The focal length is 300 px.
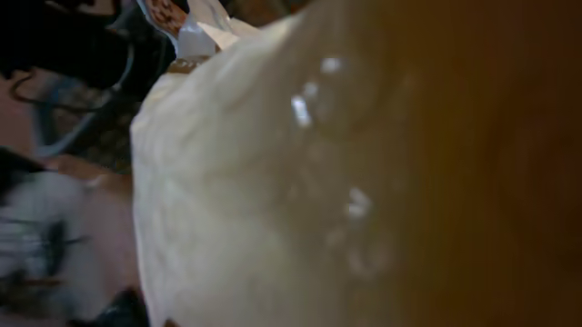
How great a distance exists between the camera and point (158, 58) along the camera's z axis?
12.19 inches

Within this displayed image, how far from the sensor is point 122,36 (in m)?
0.284
